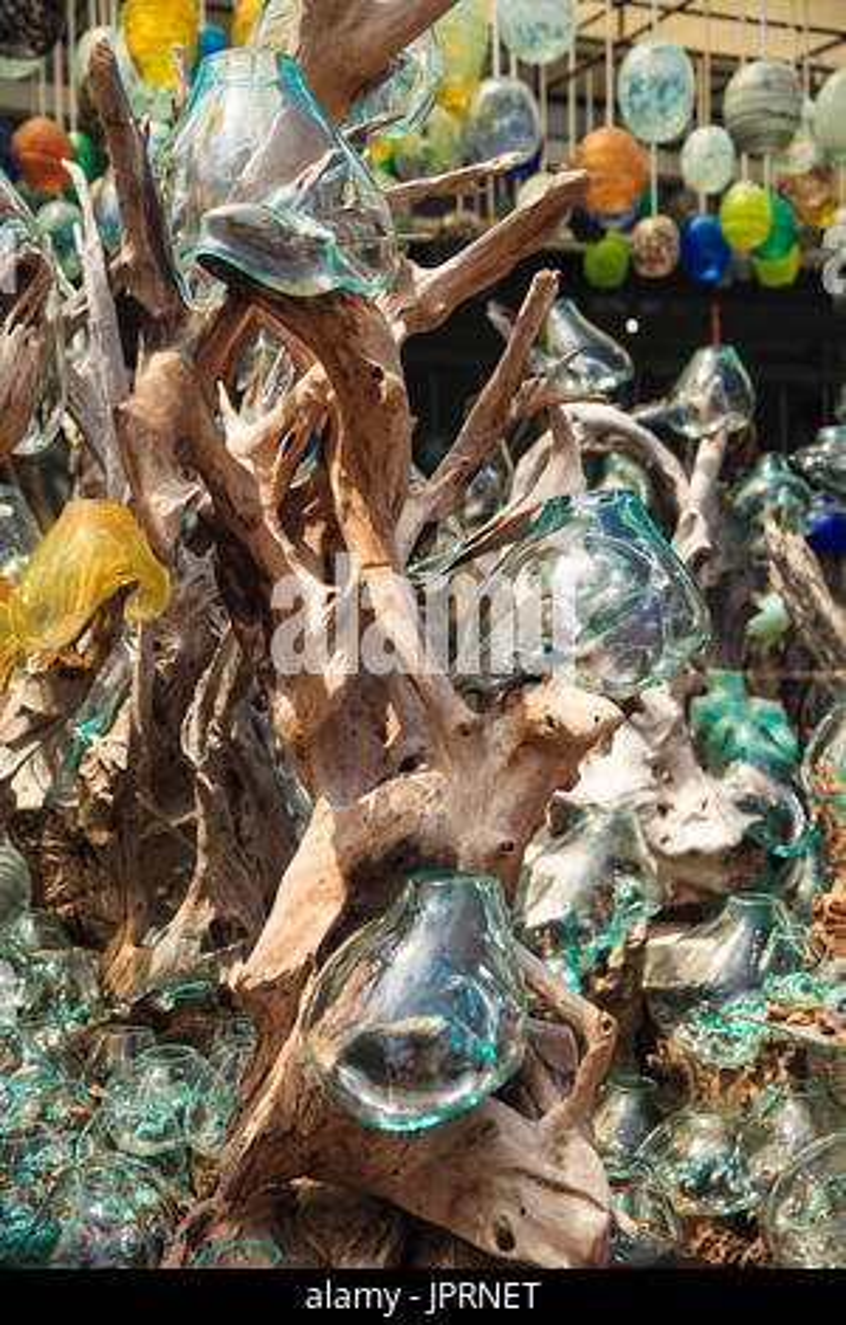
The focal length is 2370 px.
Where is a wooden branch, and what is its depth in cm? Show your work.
Location: (477, 424)
Edges: (404, 559), (556, 274)
Span in pixels = sqrt((556 - 404)**2 + (559 - 274)**2) = 323 px
Physical span ~ 29.8 cm
Depth = focal length * physical span / span in pixels = 2370 * 29.8 / 323 = 218.7 cm
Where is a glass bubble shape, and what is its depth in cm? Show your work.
Location: (421, 1007)
Edges: (359, 1120), (489, 878)
Span in pixels = sqrt((489 - 359)**2 + (1120 - 878)**2) = 275 px
Physical span ~ 21.8 cm
Depth = focal length * physical span / span in pixels = 2370 * 21.8 / 275 = 187.9 cm
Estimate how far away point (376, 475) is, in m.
2.073
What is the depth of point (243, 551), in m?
2.087
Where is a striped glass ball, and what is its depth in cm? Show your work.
Location: (762, 108)
Edges: (754, 153), (771, 63)
Span in pixels = sqrt((771 - 754)**2 + (153 - 63)**2) = 92 px
Physical span ~ 15.6 cm
Depth = focal length * physical span / span in pixels = 2370 * 15.6 / 92 = 401.9 cm
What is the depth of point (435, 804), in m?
2.013
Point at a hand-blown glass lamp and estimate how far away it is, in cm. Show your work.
Location: (269, 187)
Edges: (195, 85), (351, 288)
Span in pixels = sqrt((351 - 195)**2 + (288 - 85)**2) = 256 px
Physical span ~ 20.1 cm
Depth = focal length * physical span / span in pixels = 2370 * 20.1 / 256 = 186.1 cm
